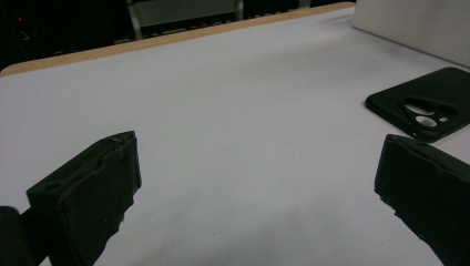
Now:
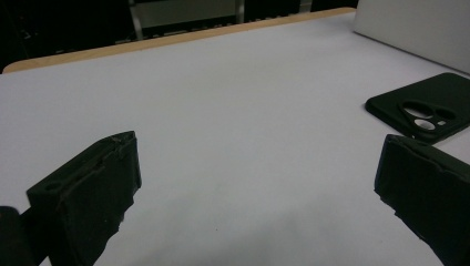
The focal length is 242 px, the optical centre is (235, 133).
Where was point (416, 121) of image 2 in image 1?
[417, 118]
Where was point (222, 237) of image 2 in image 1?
[221, 240]
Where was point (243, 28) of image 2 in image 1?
[241, 25]
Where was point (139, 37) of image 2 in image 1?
[138, 36]
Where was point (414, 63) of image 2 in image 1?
[415, 58]
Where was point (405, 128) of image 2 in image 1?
[406, 125]
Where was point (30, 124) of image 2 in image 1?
[28, 128]
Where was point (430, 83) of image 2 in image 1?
[432, 79]
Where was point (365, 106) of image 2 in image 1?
[365, 104]
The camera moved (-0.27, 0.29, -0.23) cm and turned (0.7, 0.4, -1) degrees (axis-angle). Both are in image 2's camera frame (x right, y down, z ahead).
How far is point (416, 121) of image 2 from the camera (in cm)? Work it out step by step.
In image 1: (417, 118)
Lens distortion: small
Corrected for the turn = (417, 118) rotated by (-0.7, -0.4, 1) degrees = (414, 124)
Parallax in y = 124 - 121 = 3 px, too small to triangulate
Depth by eye ≈ 23.9 cm
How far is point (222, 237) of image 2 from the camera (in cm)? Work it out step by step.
In image 1: (221, 240)
Lens distortion: small
Corrected for the turn = (221, 240) rotated by (-0.7, -0.4, 1) degrees = (217, 243)
Parallax in y = 243 - 237 = 6 px, too small to triangulate
Depth by eye ≈ 15.9 cm
